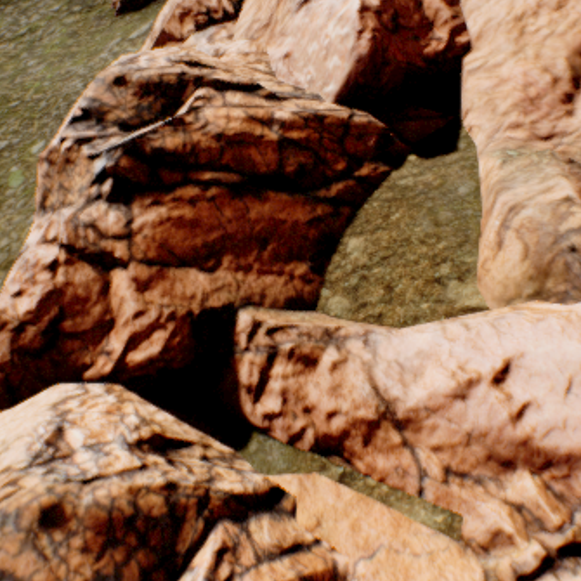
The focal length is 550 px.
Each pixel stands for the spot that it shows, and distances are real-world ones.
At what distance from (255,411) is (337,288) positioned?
4.95m

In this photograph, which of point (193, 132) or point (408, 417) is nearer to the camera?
point (408, 417)

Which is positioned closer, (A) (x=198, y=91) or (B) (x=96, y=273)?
(B) (x=96, y=273)

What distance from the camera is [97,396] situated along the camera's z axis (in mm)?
17402

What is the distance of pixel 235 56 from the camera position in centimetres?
2699

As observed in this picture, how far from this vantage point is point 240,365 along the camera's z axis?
719 inches

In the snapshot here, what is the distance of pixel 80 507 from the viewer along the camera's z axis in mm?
13303

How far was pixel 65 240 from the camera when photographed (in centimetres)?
1906

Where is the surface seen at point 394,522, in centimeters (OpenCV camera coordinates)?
(263, 568, 1542)

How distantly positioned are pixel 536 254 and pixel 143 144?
13448 millimetres

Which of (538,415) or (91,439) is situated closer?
(538,415)

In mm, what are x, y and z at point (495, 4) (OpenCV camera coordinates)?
(9036, -12569, 22552)

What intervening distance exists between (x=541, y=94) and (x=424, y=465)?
46.3 feet

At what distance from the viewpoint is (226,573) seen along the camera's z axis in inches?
523

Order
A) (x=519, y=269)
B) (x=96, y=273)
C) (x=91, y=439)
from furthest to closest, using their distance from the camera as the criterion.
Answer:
(x=96, y=273)
(x=519, y=269)
(x=91, y=439)

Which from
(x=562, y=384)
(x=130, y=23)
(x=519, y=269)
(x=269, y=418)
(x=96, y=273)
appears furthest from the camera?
(x=130, y=23)

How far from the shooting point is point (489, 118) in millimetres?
20868

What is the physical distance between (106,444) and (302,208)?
33.5 feet

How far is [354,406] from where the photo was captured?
1659cm

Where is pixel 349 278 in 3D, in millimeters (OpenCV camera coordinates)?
(2077, -555, 19794)

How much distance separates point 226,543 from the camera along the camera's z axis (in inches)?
544

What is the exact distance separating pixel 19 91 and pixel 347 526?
3404 cm

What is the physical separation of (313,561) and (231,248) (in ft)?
31.2
